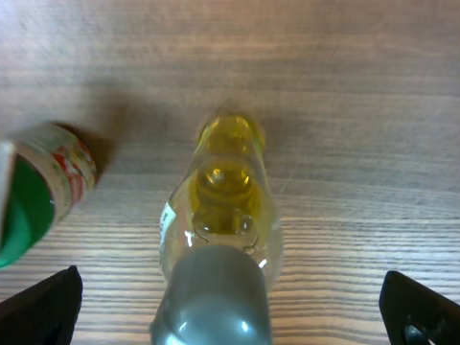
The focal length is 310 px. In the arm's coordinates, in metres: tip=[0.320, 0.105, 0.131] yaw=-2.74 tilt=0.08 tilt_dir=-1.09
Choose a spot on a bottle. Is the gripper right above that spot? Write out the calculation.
Bottle: pixel (207, 293)
Where the gripper would land: (233, 153)
Offset right in the picture ≈ -0.005 m
Offset up in the picture ≈ 0.013 m (measured in the arm's xy plane; from this camera angle, the point appears below the landing spot)
Picture right, in the arm's axes = (cos(yaw), sin(yaw)) = (cos(-2.74), sin(-2.74)) = (-0.920, -0.391)
Picture up, in the arm's axes = (-sin(yaw), cos(yaw)) = (0.391, -0.920)
Move = offset right × picture right + offset up × picture up = -0.005 × (-0.920, -0.391) + 0.013 × (0.391, -0.920) = (0.010, -0.010) m
Target = tip + move = (0.320, 0.105) + (0.010, -0.010) = (0.330, 0.095) m
Length of the move = √(0.010² + (-0.010)²) = 0.014 m
Lined up (within 0.02 m)? 0.014 < 0.02, so yes
